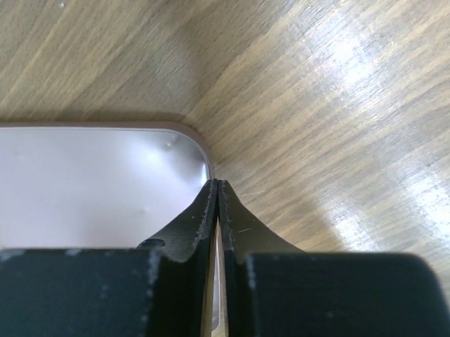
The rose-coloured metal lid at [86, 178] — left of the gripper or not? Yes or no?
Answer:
Yes
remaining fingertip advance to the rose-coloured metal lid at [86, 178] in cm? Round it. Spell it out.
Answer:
Three centimetres
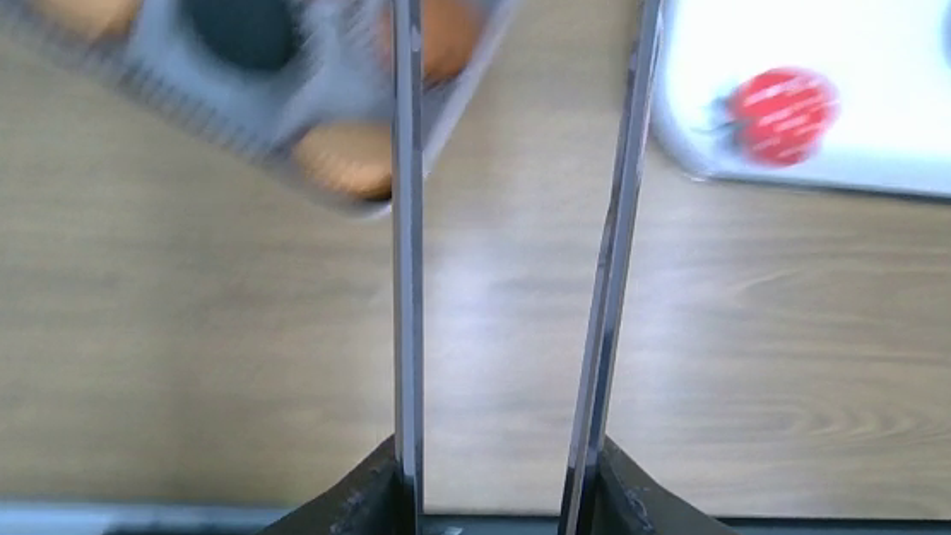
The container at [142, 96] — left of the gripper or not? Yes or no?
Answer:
Yes
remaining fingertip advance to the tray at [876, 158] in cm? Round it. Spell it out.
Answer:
Twenty-one centimetres
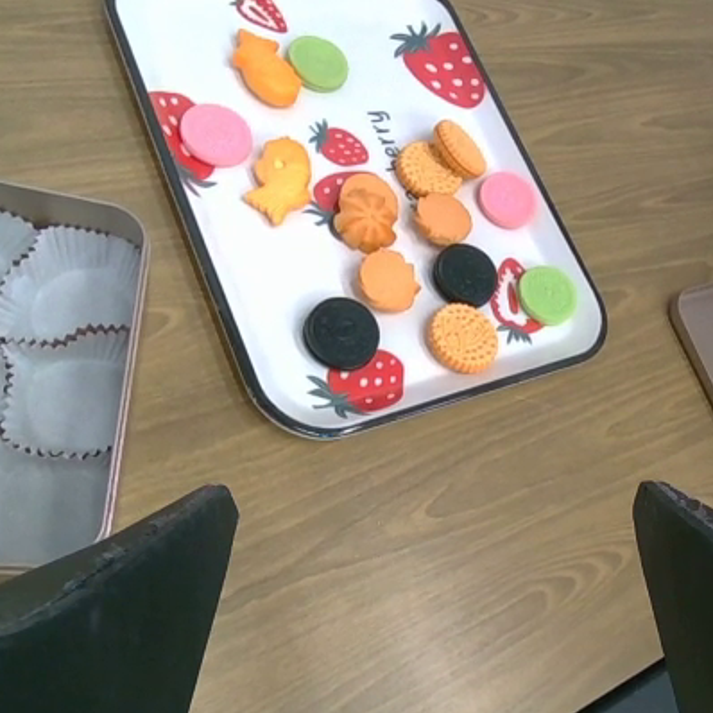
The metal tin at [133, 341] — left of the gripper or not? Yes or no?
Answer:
Yes
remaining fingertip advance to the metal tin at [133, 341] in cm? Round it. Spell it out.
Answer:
Sixteen centimetres
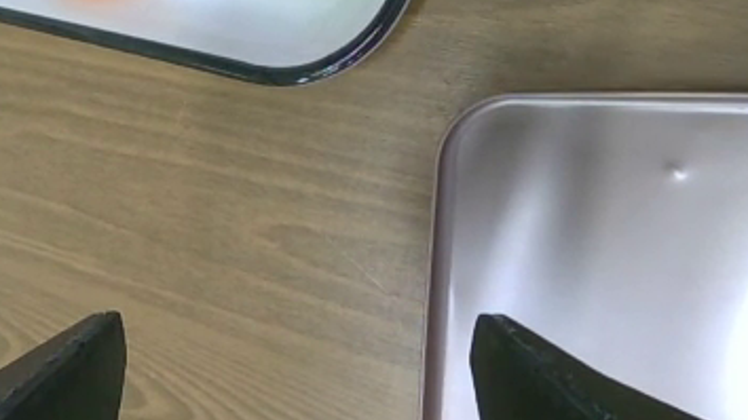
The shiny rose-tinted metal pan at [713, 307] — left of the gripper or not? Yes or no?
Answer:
No
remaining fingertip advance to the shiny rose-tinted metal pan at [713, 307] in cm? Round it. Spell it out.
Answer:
Five centimetres
